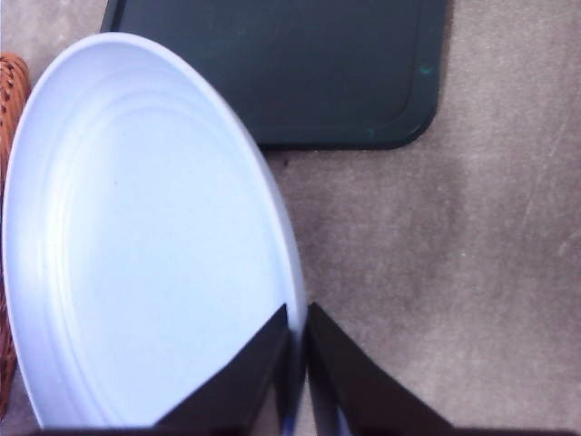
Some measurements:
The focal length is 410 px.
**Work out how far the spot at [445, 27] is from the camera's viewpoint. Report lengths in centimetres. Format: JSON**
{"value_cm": 21.6}

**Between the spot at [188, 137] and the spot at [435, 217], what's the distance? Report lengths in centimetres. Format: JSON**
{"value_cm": 12.1}

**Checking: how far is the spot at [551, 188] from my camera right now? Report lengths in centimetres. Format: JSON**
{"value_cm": 18.2}

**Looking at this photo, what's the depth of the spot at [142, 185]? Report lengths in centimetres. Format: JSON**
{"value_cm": 18.0}

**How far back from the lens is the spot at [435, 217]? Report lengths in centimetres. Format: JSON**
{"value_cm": 20.0}

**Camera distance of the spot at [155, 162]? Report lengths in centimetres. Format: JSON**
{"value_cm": 17.1}

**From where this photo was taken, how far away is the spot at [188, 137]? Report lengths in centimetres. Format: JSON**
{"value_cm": 15.3}

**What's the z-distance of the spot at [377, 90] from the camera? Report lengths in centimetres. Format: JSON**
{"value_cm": 22.1}

